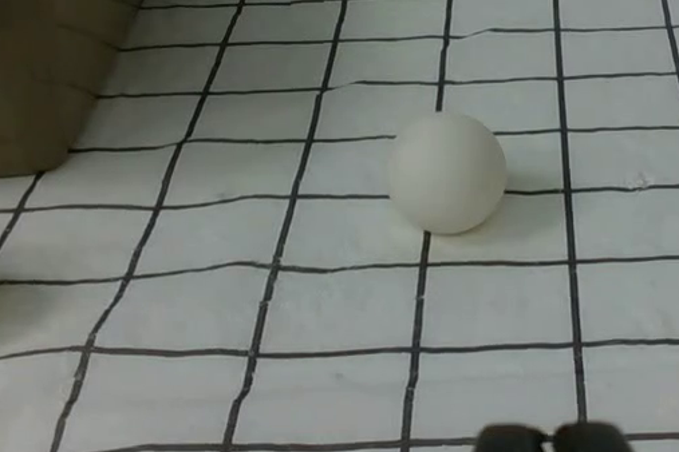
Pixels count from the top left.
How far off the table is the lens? 240 millimeters
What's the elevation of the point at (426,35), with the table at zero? 0 millimeters
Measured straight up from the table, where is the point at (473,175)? 24 millimeters
